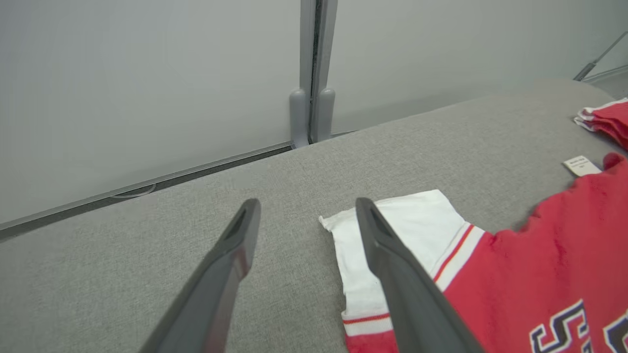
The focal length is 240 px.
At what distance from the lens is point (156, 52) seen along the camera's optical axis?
359 millimetres

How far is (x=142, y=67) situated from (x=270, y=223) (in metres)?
0.35

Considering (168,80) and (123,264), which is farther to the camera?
(168,80)

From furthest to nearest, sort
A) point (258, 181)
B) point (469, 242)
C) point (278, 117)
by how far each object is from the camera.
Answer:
point (278, 117)
point (258, 181)
point (469, 242)

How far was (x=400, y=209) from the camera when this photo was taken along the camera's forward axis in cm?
23.0

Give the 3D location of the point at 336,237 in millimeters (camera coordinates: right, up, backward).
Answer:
(19, -40, -201)

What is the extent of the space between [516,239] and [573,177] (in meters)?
0.18

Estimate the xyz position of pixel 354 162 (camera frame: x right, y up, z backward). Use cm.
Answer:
(4.7, 3.1, -27.6)

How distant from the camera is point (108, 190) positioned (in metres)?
0.51

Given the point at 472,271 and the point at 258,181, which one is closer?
the point at 472,271

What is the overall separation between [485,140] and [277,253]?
30.3 cm

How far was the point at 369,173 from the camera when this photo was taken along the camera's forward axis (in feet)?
0.87

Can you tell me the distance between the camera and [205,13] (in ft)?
1.13

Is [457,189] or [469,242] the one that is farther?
[457,189]

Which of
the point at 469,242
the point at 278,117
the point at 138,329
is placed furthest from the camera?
the point at 278,117

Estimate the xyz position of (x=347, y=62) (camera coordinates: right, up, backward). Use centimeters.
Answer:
(6.7, 25.7, -48.2)

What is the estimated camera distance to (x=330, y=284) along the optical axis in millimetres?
200

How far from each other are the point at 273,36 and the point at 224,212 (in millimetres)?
334

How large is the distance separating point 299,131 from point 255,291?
43.9 cm

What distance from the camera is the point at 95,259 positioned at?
0.666ft

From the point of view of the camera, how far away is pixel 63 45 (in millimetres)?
302

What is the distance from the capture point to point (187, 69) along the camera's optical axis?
0.40 m

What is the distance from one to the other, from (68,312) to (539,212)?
431 millimetres
